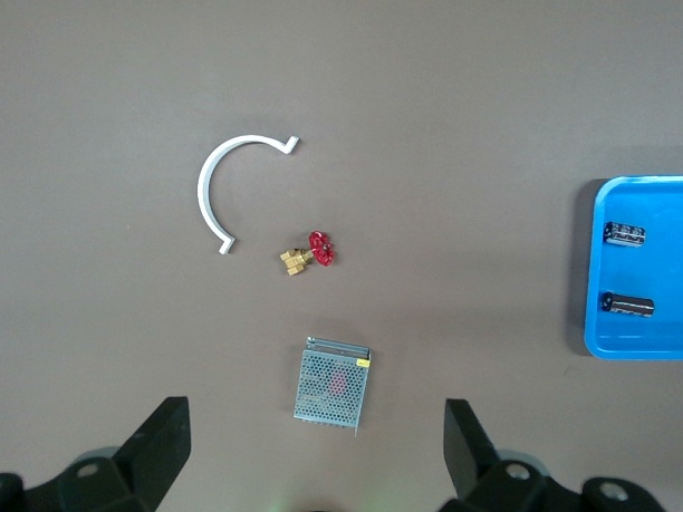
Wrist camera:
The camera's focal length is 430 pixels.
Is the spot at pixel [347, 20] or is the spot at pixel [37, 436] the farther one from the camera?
spot at pixel [37, 436]
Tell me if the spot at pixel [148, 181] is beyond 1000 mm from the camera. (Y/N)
N
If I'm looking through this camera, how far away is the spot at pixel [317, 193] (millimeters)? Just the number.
637
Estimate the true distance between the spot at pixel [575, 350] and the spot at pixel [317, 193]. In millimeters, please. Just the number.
459
